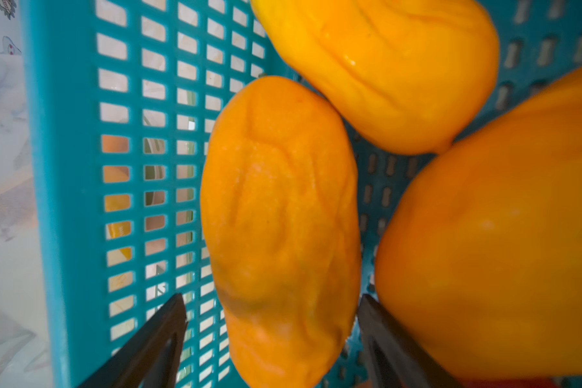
For alignment with the teal basket near (49, 168), is a left correction of the hand required?
Yes.
What horizontal-and-vertical displacement aligns the gripper with the wrinkled orange mango near (281, 208)?
0.001 m to the right and 0.049 m up, then it's aligned.
For the teal basket near (49, 168), give the up-or-down offset from the gripper's boresight in the wrist image.
That's 0.063 m up, gripper frame.
Say the depth of the wrinkled orange mango near (281, 208).
Approximately 0.073 m.
